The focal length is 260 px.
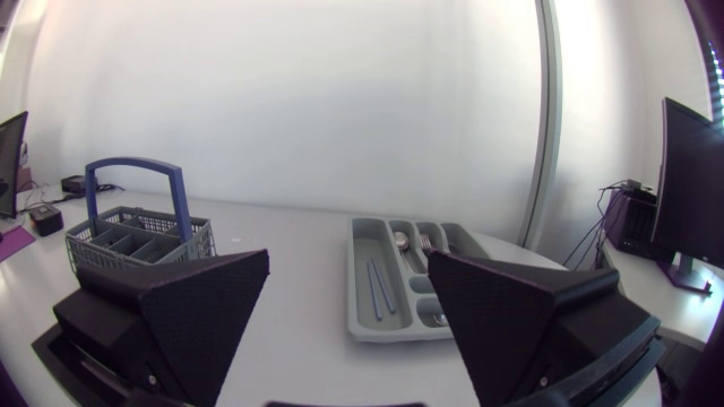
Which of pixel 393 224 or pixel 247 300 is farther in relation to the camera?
pixel 393 224

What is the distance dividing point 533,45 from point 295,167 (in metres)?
1.010

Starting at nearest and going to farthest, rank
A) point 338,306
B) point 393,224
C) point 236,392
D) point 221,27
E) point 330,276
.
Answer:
1. point 236,392
2. point 338,306
3. point 330,276
4. point 393,224
5. point 221,27

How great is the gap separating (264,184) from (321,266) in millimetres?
425

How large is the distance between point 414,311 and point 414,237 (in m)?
0.245

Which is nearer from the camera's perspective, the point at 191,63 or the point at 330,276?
the point at 330,276

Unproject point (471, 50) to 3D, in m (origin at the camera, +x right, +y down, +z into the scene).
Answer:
(0.403, -0.474, 0.707)

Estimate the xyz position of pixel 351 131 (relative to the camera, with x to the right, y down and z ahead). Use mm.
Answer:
(-1, -179, 766)

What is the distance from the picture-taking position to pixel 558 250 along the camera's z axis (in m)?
0.871

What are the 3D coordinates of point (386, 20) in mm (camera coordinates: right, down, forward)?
(110, -540, 685)

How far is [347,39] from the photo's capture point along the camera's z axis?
699 millimetres

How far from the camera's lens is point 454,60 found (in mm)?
716

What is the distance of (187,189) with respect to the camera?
79.1 cm

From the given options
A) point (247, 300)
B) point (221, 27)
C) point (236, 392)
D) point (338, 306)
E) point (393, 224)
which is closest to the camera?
point (247, 300)

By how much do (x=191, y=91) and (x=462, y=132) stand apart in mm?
928

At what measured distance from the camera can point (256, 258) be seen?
0.284 ft

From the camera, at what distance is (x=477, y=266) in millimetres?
67

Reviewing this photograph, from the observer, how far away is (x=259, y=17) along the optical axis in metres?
0.670

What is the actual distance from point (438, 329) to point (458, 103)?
0.703 meters

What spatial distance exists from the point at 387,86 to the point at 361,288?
1.937 ft

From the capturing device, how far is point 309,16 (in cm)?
67.7

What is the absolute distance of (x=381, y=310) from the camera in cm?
35.7

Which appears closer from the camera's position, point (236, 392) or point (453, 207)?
point (236, 392)
